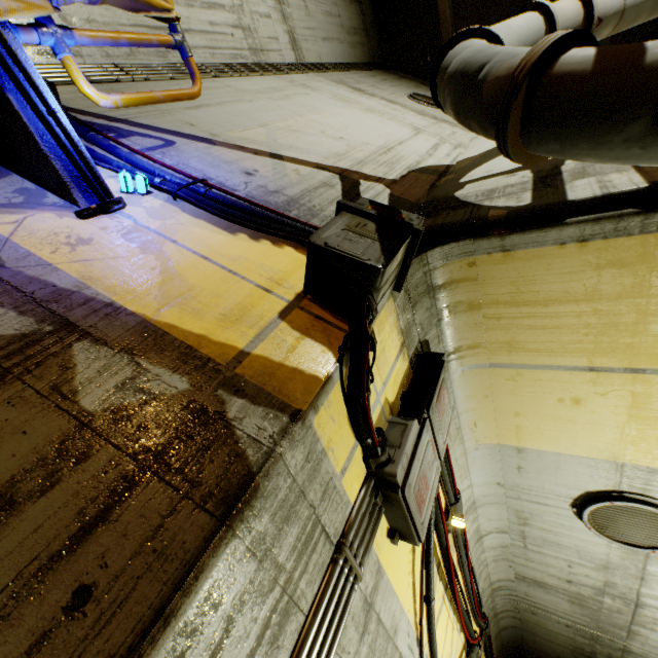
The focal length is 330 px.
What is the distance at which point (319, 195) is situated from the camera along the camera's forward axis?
2.86 meters

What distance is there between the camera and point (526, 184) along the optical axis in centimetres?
267

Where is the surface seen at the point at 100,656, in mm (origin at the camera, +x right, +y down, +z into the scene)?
(-550, 788, 792)

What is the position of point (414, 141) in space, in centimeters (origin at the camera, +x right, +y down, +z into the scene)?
(128, -280, 491)

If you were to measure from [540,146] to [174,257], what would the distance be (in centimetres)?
218

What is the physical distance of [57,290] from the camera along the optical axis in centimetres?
152

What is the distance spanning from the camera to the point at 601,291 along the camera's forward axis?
7.24 ft

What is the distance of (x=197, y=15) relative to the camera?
496 centimetres

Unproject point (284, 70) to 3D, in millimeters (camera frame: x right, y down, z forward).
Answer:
(-844, -4878, 6207)

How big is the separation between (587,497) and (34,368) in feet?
14.6

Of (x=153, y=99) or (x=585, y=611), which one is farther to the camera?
(x=585, y=611)

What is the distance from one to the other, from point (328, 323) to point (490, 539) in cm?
438

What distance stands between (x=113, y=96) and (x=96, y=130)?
552mm

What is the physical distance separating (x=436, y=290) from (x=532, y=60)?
4.67ft

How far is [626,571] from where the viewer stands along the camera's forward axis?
3646 millimetres

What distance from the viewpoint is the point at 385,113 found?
19.1ft

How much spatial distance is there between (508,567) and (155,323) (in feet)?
18.7

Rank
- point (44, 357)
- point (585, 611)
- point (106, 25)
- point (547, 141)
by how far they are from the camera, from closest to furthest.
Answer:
1. point (44, 357)
2. point (547, 141)
3. point (106, 25)
4. point (585, 611)

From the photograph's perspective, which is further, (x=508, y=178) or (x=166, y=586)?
(x=508, y=178)

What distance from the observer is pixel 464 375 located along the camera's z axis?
3031mm

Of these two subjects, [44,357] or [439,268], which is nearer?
[44,357]

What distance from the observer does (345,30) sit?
8797 mm

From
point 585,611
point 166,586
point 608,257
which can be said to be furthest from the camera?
point 585,611
